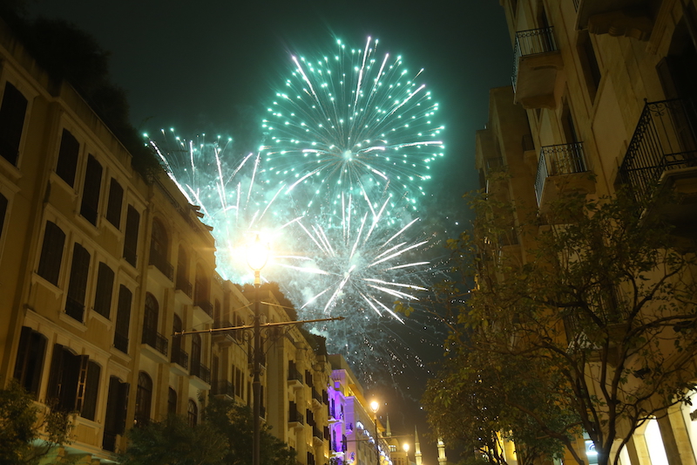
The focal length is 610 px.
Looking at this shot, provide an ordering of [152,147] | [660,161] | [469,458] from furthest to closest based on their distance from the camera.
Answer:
[469,458], [152,147], [660,161]

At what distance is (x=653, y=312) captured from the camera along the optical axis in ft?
41.8

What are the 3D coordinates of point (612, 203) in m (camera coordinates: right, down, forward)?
(4.23, -0.46, 9.74)

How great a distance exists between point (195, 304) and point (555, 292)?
21.1m

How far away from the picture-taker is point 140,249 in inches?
922

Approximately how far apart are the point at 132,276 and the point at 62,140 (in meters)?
5.95

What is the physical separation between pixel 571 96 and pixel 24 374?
664 inches

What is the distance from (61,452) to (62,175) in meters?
8.00

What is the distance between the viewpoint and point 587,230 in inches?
383

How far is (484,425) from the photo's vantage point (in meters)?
20.6

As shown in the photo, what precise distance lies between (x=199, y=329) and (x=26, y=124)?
13776mm

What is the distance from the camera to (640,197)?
10086 mm

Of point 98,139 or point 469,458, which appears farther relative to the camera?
point 469,458

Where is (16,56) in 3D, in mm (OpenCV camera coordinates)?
(-9161, -4863, 16844)

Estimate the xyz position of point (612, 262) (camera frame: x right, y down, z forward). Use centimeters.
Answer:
(405, 45, 934)

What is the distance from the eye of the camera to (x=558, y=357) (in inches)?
410

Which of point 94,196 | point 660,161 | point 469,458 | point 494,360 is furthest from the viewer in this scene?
point 469,458

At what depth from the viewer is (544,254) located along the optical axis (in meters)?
10.1

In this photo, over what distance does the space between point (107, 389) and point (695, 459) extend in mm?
16423

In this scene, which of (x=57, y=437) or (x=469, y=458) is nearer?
(x=57, y=437)

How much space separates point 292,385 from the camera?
45500 millimetres

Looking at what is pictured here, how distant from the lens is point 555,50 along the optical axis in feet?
60.0

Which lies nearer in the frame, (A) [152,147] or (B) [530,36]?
(B) [530,36]
